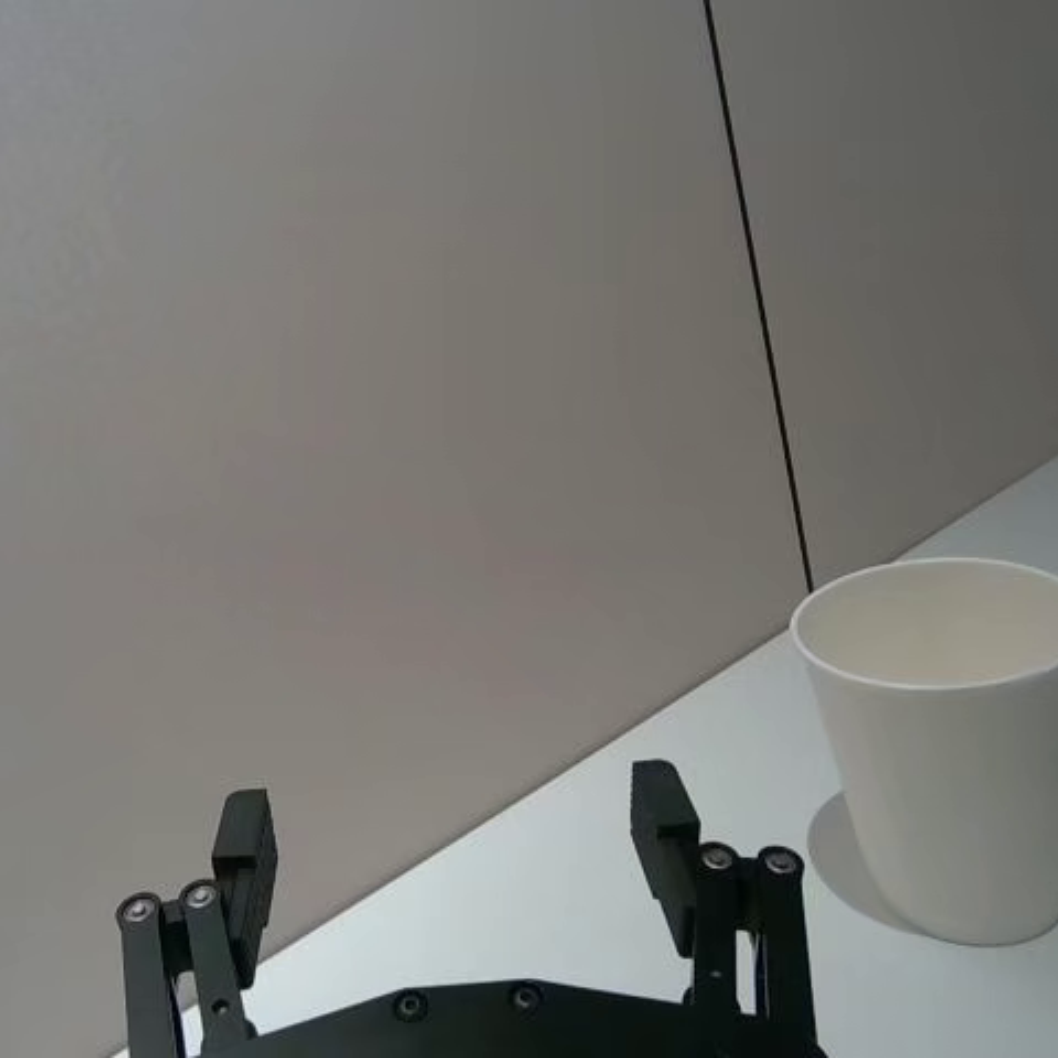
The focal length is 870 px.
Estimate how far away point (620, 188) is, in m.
0.420
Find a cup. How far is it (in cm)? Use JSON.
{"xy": [946, 662], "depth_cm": 31.8}
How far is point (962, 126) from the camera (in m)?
0.523
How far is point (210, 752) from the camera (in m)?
0.364
